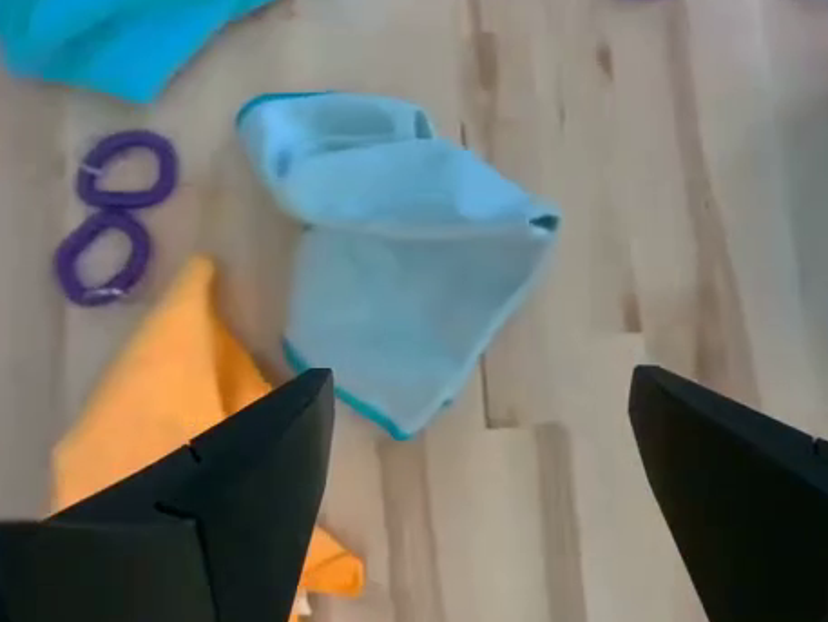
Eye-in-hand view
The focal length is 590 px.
What's the horizontal offset of the teal cloth @ (x=102, y=33) from the tool tip in this view? Tell me briefly.
Answer:
About 18.4 centimetres to the left, I think.
Vertical misalignment, gripper frame, to the teal cloth @ (x=102, y=33): how much and which way? Tell me briefly.
Answer:
Should be 7.8 centimetres up.
What is the projected distance from the fingertips to the teal cloth @ (x=102, y=33) along the approach direction? Tell me briefly.
Answer:
23.3 centimetres.
